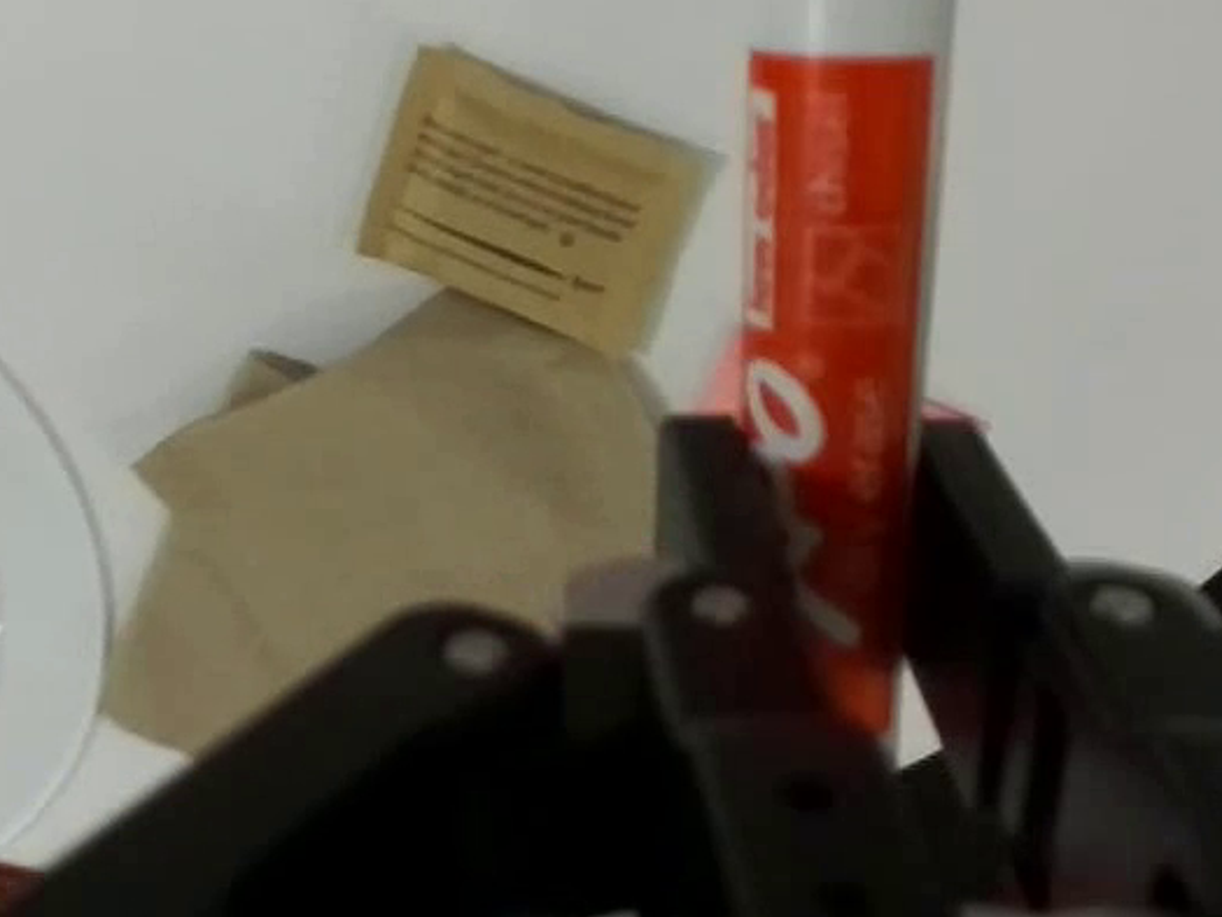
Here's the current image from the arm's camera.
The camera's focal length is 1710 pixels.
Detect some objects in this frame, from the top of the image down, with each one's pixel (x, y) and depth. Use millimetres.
1. brown sugar packet: [530, 201], 359 mm
2. brown paper napkin: [474, 451], 373 mm

